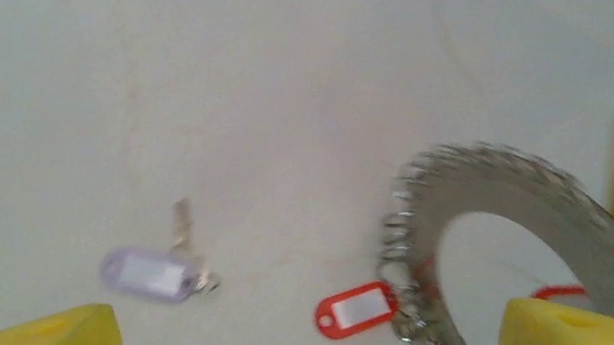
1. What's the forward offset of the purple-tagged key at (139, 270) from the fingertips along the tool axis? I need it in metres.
0.120 metres.
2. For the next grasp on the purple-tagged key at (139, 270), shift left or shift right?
Left.
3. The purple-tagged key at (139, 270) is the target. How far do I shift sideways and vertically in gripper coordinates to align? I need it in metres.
Left 0.088 metres, down 0.088 metres.
